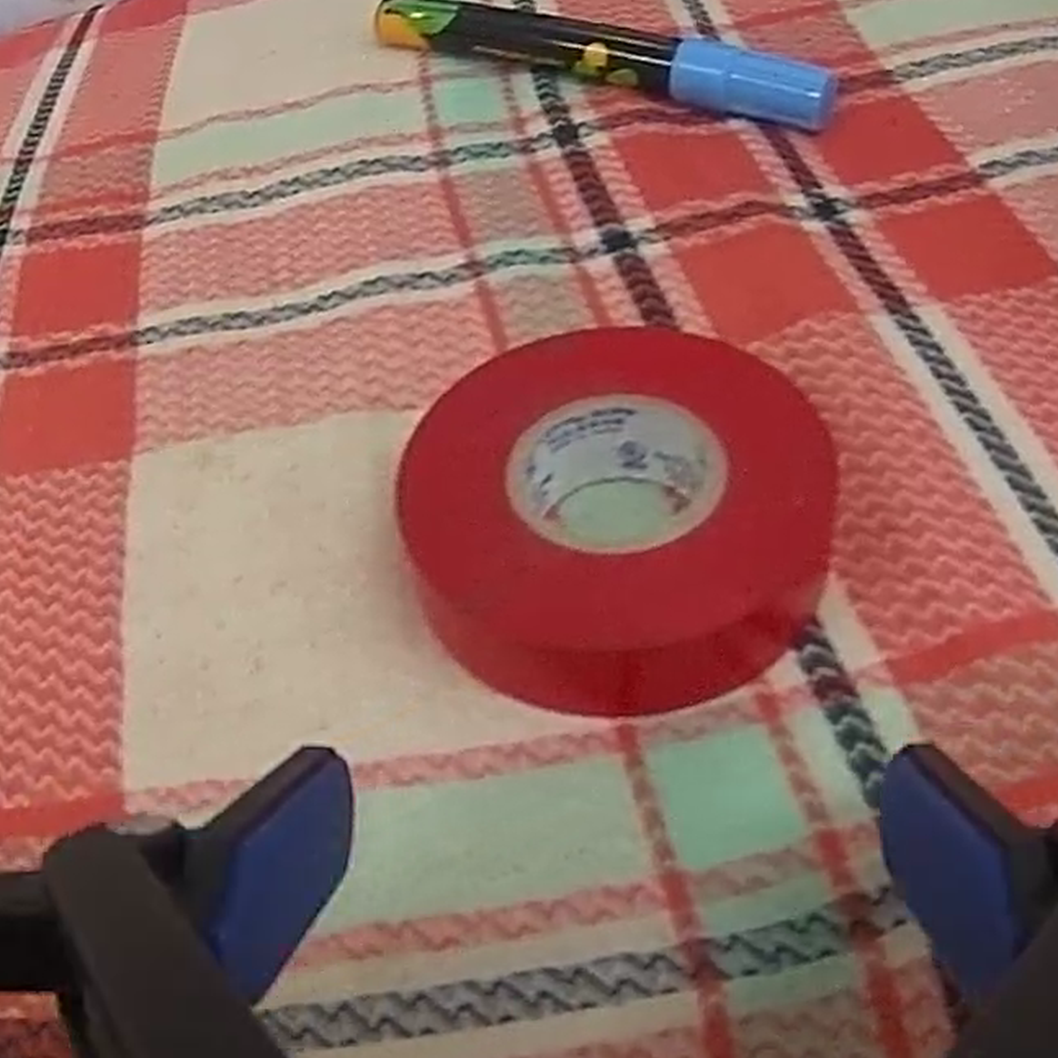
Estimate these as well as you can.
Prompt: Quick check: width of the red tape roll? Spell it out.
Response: three inches

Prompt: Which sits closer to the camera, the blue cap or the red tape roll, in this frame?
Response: the red tape roll

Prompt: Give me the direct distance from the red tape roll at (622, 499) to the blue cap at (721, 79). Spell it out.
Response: six inches

